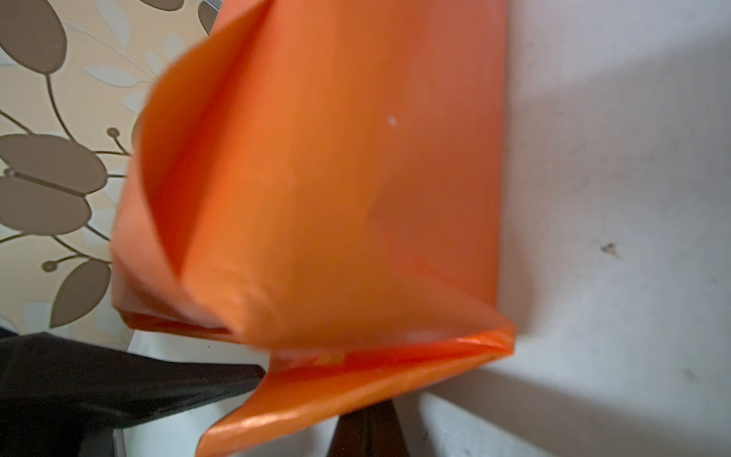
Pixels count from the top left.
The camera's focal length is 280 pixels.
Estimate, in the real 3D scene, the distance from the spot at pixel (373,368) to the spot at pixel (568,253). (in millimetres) 59 millimetres
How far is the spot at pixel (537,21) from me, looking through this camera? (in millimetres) 98 millimetres
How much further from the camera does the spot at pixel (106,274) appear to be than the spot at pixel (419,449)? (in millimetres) 429 millimetres
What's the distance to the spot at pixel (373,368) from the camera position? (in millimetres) 77 millimetres
